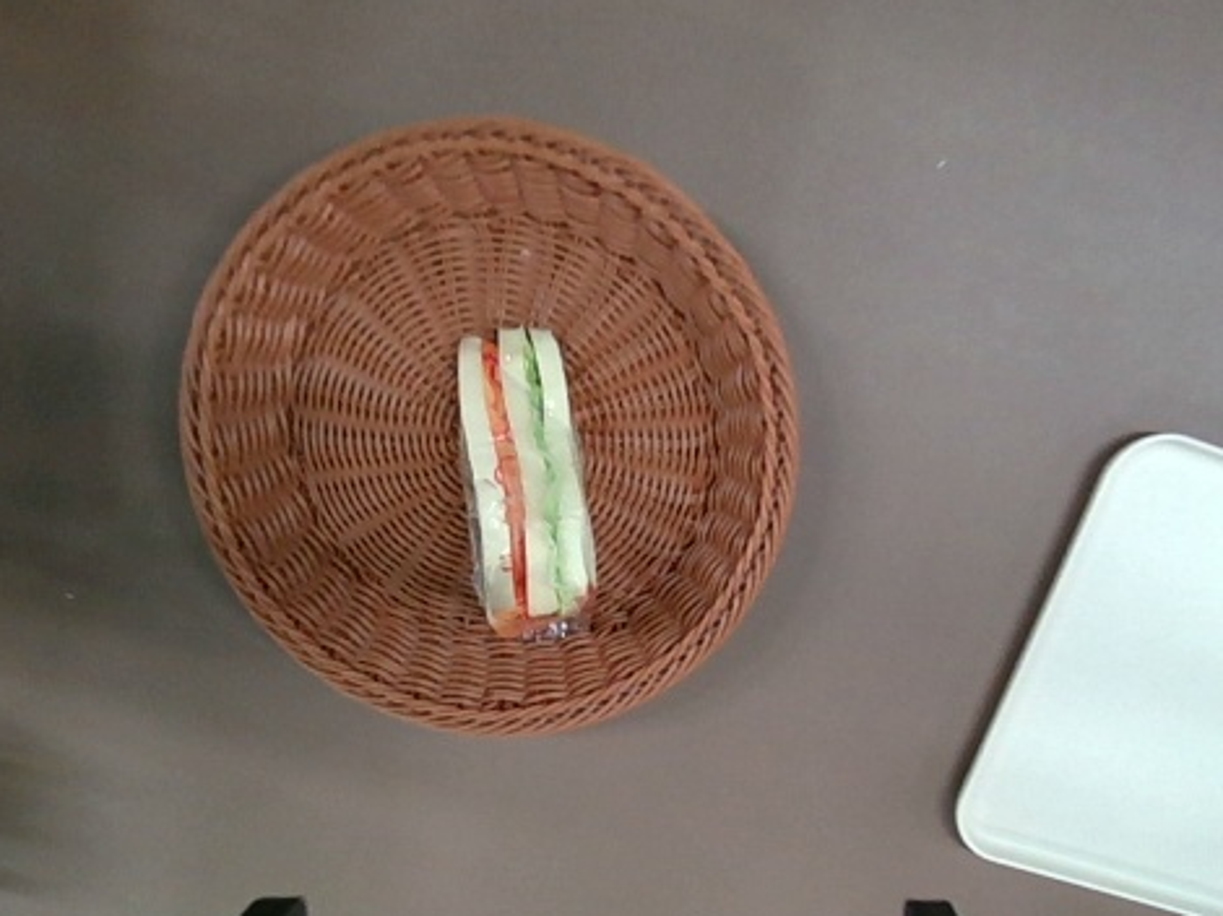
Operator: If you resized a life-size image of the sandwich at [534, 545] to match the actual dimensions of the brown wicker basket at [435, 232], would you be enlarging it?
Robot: yes
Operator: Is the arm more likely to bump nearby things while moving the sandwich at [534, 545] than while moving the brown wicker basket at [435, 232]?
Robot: no
